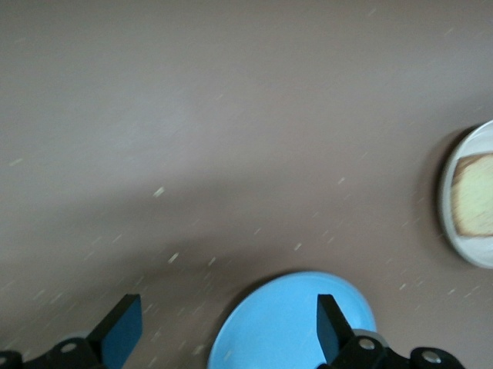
(1) L/R offset to the bread at column 474, row 196 from the tips?
A: left by 310 mm
B: right by 310 mm
Solution: B: right by 310 mm
(2) Would moving the gripper 400 mm in its pointing direction leave it still before the bread at column 474, row 196?
A: Yes
B: No
Solution: B: No
(3) pointing at the blue plate at column 292, row 323: required horizontal and vertical move
A: left by 60 mm and up by 111 mm
B: left by 60 mm and down by 111 mm
C: right by 60 mm and down by 111 mm
D: right by 60 mm and up by 111 mm
Solution: C: right by 60 mm and down by 111 mm
(4) How much reach is still needed along the approach axis to get level with the blue plate at column 292, row 323?
A: 171 mm
B: 559 mm
C: 95 mm
D: 309 mm
Solution: A: 171 mm
